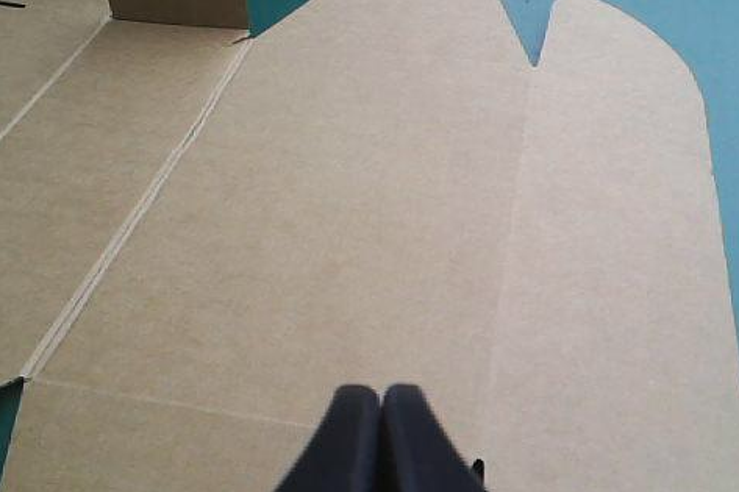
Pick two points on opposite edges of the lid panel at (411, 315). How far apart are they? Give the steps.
Real size ≈ 28.4 cm
Endpoints: (82, 315), (731, 315)
Size in the image = 731 - 82 = 649 px
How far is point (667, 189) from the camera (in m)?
0.401
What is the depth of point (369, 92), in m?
0.463
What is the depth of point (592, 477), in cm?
28.7
